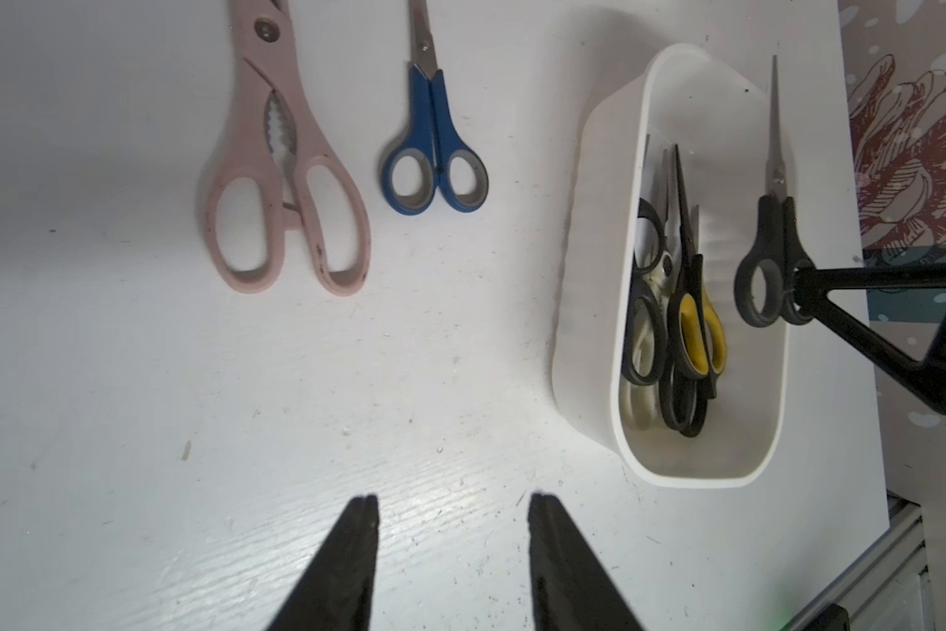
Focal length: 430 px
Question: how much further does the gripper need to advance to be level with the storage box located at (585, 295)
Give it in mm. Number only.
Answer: 159

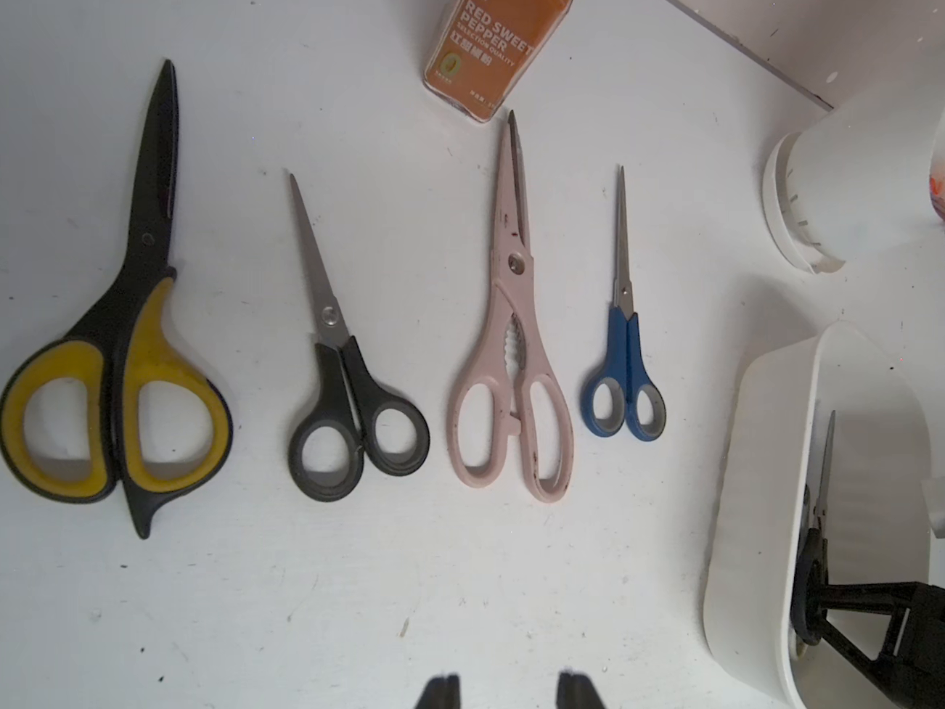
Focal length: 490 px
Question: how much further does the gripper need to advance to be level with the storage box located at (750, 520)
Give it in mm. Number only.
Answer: 188

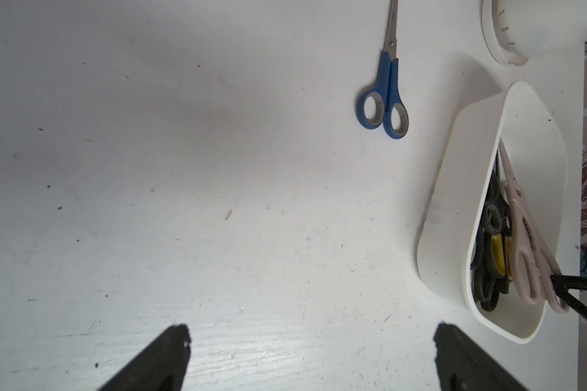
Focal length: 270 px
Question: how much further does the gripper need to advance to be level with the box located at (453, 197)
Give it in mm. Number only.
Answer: 176

